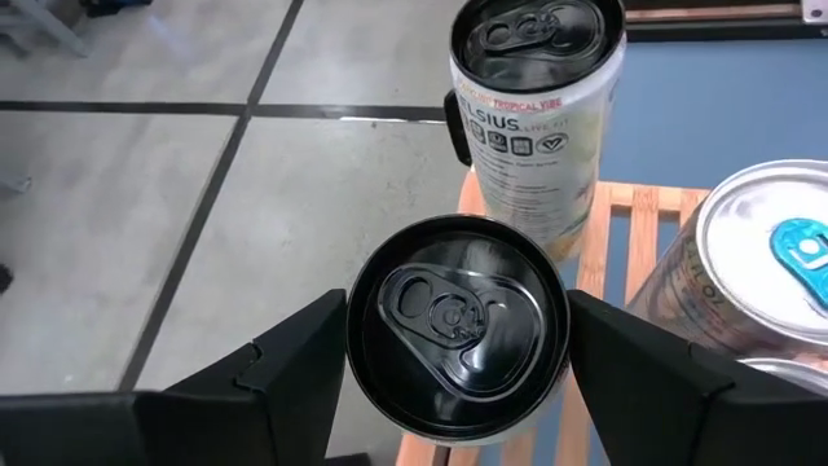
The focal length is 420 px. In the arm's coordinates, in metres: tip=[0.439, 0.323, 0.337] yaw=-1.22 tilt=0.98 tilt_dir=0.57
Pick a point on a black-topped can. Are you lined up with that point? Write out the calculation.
Black-topped can: pixel (456, 321)
Going straight down, the gripper lands at: (456, 310)
Gap right in the picture ≈ 0.002 m
Gap up in the picture ≈ -0.008 m
Picture right, in the arm's axes = (cos(yaw), sin(yaw)) = (cos(-1.22), sin(-1.22)) = (0.344, -0.939)
Picture up, in the arm's axes = (-sin(yaw), cos(yaw)) = (0.939, 0.344)
Move = gap right × picture right + gap up × picture up = 0.002 × (0.344, -0.939) + (-0.008) × (0.939, 0.344) = (-0.007, -0.005) m
Goal = tip + move = (0.439, 0.323) + (-0.007, -0.005) = (0.432, 0.318) m
Distance to move = √((-0.007)² + (-0.005)²) = 0.009 m
Lined up (within 0.02 m)? 0.009 < 0.02, so yes
